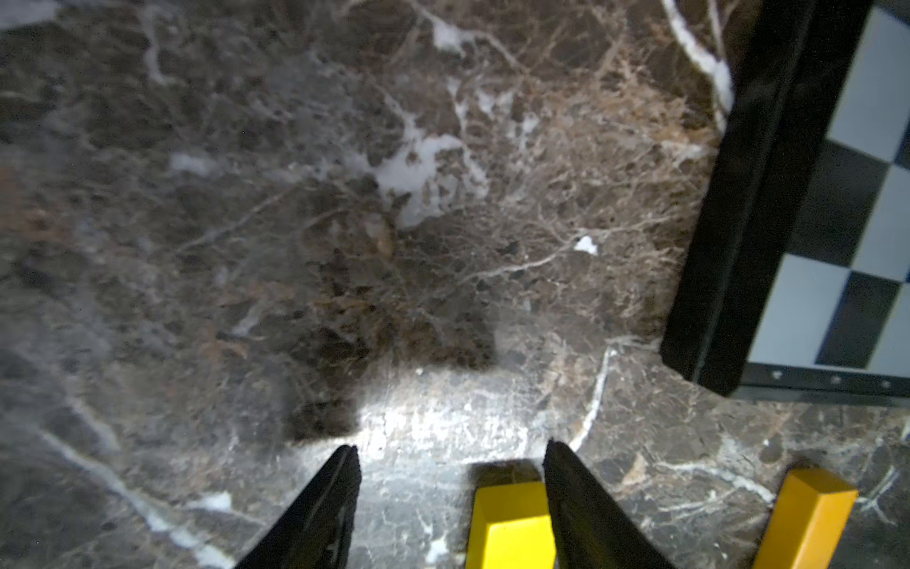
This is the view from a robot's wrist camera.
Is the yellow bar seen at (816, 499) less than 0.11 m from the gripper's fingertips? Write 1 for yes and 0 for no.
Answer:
0
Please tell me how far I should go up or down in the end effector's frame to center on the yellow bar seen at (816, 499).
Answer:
down 0.072 m
